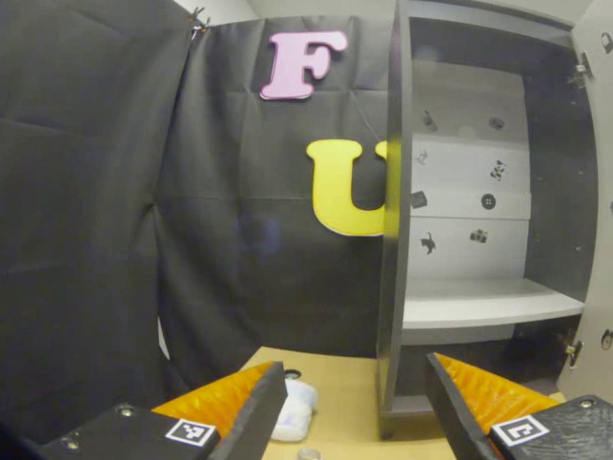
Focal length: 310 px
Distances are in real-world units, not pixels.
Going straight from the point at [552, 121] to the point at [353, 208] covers 636 mm.
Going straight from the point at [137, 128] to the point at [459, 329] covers 1238 mm.
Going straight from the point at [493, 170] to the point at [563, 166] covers 214 mm.
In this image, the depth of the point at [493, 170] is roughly 675 mm.
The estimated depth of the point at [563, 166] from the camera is 474 mm.
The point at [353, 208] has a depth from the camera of 920 mm.
